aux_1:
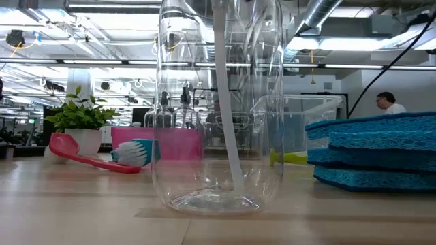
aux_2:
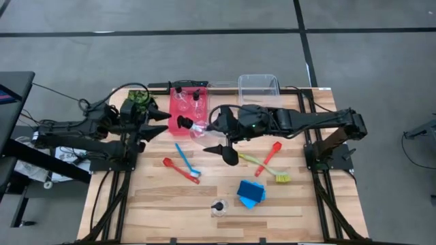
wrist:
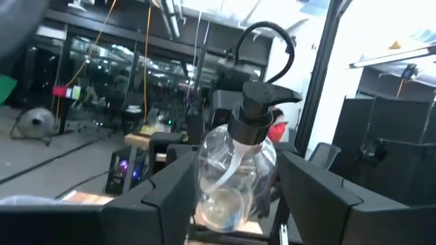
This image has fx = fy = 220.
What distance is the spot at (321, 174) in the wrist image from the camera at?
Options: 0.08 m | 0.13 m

0.08 m

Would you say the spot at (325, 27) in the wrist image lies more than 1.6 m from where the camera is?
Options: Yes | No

No

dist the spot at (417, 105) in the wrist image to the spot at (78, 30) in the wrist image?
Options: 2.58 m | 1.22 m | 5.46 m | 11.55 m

5.46 m

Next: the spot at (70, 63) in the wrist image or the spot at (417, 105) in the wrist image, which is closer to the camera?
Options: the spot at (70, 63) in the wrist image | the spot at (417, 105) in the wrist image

the spot at (417, 105) in the wrist image

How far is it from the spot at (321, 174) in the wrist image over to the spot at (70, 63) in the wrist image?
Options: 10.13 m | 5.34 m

5.34 m

